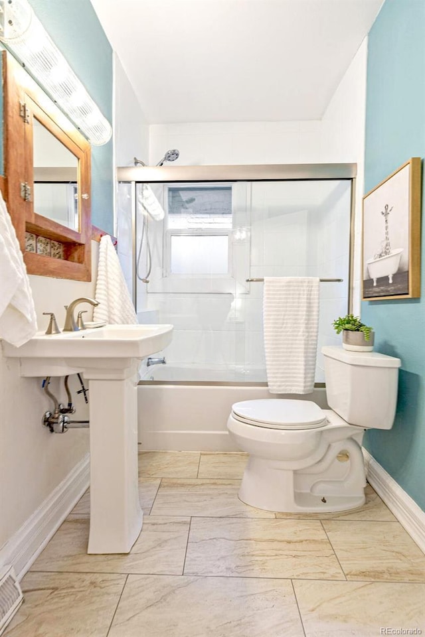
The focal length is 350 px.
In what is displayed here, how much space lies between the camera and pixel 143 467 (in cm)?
195

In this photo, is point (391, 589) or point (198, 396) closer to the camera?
point (391, 589)

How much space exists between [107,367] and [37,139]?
89cm

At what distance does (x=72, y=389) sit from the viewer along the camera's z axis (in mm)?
1654

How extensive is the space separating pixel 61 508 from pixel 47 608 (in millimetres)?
445

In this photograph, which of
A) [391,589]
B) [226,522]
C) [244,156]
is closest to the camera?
[391,589]

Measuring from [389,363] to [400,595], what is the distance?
2.65ft

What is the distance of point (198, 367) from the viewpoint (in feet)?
7.53

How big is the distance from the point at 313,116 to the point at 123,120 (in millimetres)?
1558

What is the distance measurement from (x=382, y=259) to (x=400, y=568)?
1280mm

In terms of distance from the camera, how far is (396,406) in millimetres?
1551

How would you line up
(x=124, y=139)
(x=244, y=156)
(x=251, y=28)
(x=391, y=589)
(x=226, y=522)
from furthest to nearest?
(x=244, y=156) > (x=124, y=139) > (x=251, y=28) > (x=226, y=522) > (x=391, y=589)

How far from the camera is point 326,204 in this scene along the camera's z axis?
2.28 metres

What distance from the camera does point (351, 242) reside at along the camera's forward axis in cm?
215

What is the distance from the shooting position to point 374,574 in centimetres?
120

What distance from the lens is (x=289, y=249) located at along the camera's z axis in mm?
2332

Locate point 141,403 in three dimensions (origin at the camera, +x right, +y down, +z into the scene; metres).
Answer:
(-0.45, 0.54, 2.18)

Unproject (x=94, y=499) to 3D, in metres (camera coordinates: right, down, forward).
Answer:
(-0.43, 0.67, 1.28)

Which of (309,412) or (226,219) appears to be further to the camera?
(226,219)

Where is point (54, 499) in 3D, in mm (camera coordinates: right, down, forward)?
(-646, 741, 1423)

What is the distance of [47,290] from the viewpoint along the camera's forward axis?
1.42 metres

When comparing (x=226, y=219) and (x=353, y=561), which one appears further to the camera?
(x=226, y=219)

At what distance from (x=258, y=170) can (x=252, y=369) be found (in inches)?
49.3
